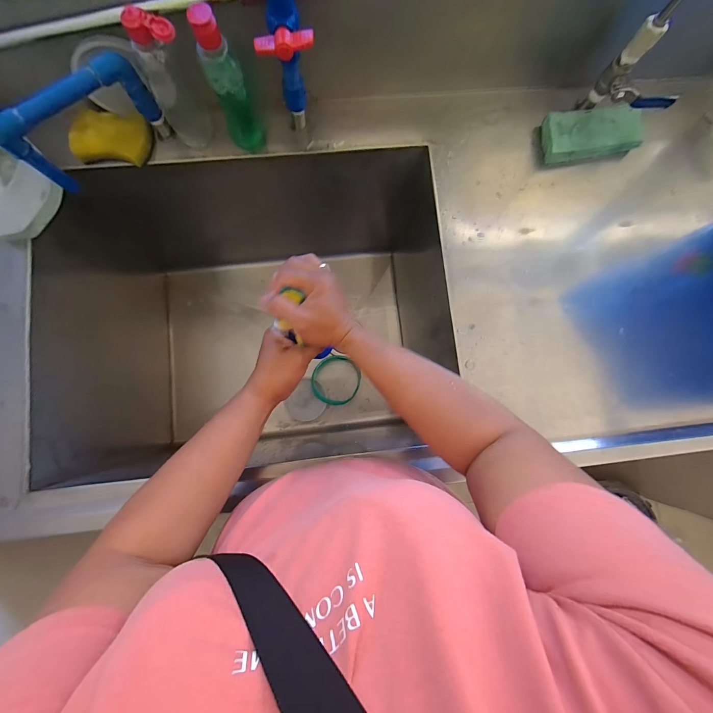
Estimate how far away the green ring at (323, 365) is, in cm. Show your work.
Opposite edges: (336, 354), (336, 406)
Physical size ≈ 13.3 cm
Apparent size = 406 − 354 = 52 px
Focal length ≈ 320 px
Distance from the camera = focal length × physical size / apparent size = 320 × 13.3 / 52 = 81.8 cm
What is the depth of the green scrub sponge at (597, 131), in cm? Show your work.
Opposite edges: (539, 141), (643, 126)
Physical size ≈ 16.5 cm
Apparent size = √((643 − 539)² + (141 − 126)²) = 105 px
Distance from the camera = focal length × physical size / apparent size = 320 × 16.5 / 105 = 50.3 cm
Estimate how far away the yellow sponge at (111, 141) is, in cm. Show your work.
Opposite edges: (68, 135), (154, 140)
Physical size ≈ 12.7 cm
Apparent size = √((154 − 68)² + (140 − 135)²) = 86 px
Distance from the camera = focal length × physical size / apparent size = 320 × 12.7 / 86 = 47.3 cm
